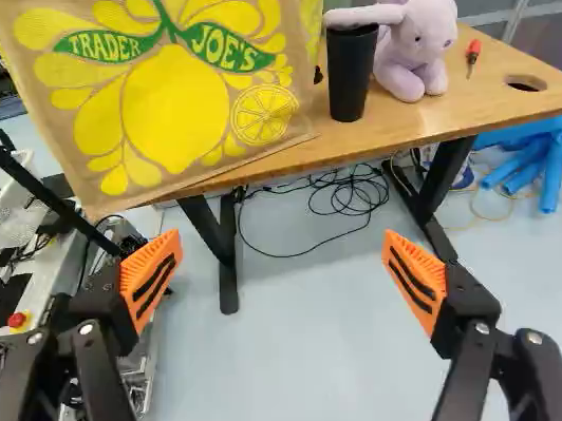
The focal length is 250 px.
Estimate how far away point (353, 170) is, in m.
1.383
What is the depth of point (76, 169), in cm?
37.3
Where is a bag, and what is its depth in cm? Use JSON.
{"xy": [162, 74], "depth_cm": 40.0}
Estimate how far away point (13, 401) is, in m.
0.078
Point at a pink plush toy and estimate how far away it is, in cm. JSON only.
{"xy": [415, 7], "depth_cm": 45.4}
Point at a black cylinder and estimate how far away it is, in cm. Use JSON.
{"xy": [350, 46], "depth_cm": 41.2}
